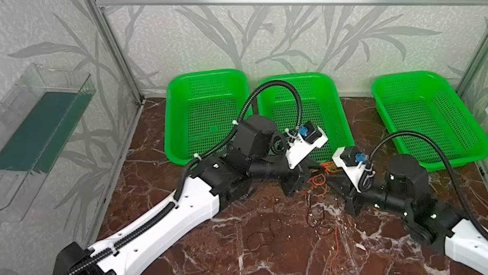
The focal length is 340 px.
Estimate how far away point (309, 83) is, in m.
1.181
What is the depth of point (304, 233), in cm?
90.7
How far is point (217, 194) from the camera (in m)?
0.526
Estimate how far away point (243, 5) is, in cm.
100.9
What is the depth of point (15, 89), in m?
0.710
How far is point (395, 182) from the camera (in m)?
0.600
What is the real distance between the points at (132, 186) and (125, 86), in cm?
38.2
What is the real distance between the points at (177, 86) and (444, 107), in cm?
92.9
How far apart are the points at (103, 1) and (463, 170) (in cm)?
117.5
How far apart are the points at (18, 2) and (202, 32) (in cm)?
47.4
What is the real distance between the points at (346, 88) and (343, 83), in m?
0.030
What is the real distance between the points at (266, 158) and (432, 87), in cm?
80.8
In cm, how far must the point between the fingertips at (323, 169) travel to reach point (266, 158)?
16.1
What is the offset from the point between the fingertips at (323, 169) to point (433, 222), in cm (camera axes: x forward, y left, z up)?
-15.0, -17.0, -7.1
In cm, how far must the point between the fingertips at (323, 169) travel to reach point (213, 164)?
26.1
